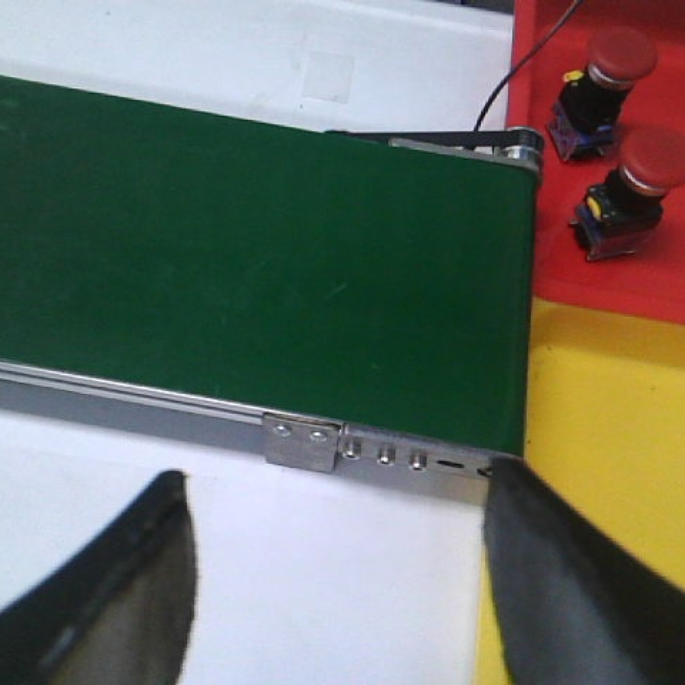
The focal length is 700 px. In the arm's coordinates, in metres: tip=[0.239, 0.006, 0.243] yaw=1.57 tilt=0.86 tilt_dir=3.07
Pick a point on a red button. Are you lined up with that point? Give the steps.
Red button: pixel (625, 56)
Going straight down, the gripper lands at: (317, 640)
Gap right in the picture ≈ 0.169 m
Gap up in the picture ≈ 0.284 m
Picture right, in the arm's axes = (cos(yaw), sin(yaw)) = (cos(1.57), sin(1.57)) = (0.001, 1.000)
Picture up, in the arm's axes = (-sin(yaw), cos(yaw)) = (-1.000, 0.001)
Move = gap right · picture right + gap up · picture up = 0.169 · (0.001, 1.000) + 0.284 · (-1.000, 0.001) = (-0.284, 0.169) m
Goal = tip + move = (0.239, 0.006) + (-0.284, 0.169) = (-0.045, 0.175) m
Distance to move = √((-0.284)² + 0.169²) = 0.330 m
Lined up (within 0.02 m)? 0.330 ≥ 0.02, so no
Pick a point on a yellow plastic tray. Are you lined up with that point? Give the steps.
Yellow plastic tray: pixel (662, 421)
Going straight down, the gripper lands at: (317, 640)
Gap right in the picture ≈ 0.183 m
Gap up in the picture ≈ 0.103 m
Picture right, in the arm's axes = (cos(yaw), sin(yaw)) = (cos(1.57), sin(1.57)) = (0.001, 1.000)
Picture up, in the arm's axes = (-sin(yaw), cos(yaw)) = (-1.000, 0.001)
Move = gap right · picture right + gap up · picture up = 0.183 · (0.001, 1.000) + 0.103 · (-1.000, 0.001) = (-0.103, 0.183) m
Goal = tip + move = (0.239, 0.006) + (-0.103, 0.183) = (0.136, 0.189) m
Distance to move = √((-0.103)² + 0.183²) = 0.210 m
Lined up (within 0.02 m)? 0.210 ≥ 0.02, so no
